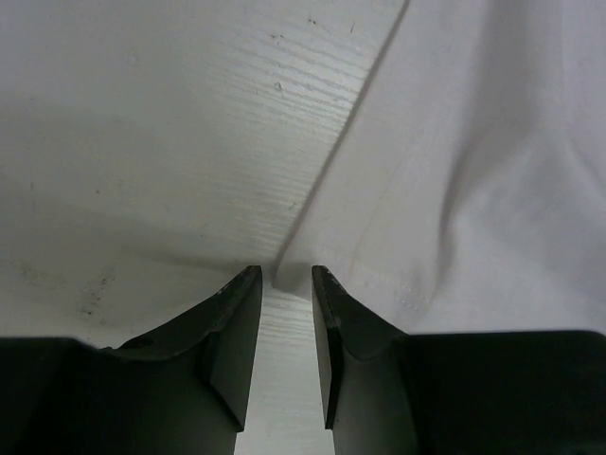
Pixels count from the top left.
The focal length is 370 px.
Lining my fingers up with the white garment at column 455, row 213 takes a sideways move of 8.1 cm right.
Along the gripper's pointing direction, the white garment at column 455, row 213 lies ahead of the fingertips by 3.6 cm.
